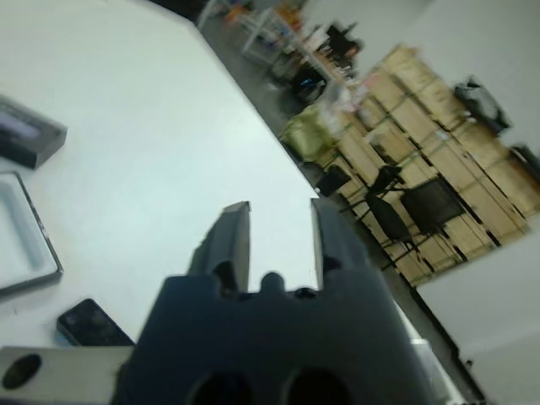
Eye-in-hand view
### Next: depth of point x=393, y=256 minus depth of point x=431, y=211. Answer in feet.
~1.4 ft

### Point x=477, y=151 to point x=393, y=256, how far, in feet?
~3.7 ft

### Which one is less deep in the scene, point x=494, y=14 or point x=244, y=121?
point x=244, y=121

### If I'm looking through this camera, how far away is point x=160, y=218, in feet?
~1.0 ft

### Point x=477, y=151 — depth, in feet?
~6.8 ft

### what is distance between point x=160, y=218 and point x=244, y=121
Answer in feet.
~1.2 ft

### Quick check: how far is point x=456, y=97 from point x=494, y=14, in feet?
~2.4 ft

### How far from the camera would you say point x=456, y=97 is, in feet?
~6.9 ft

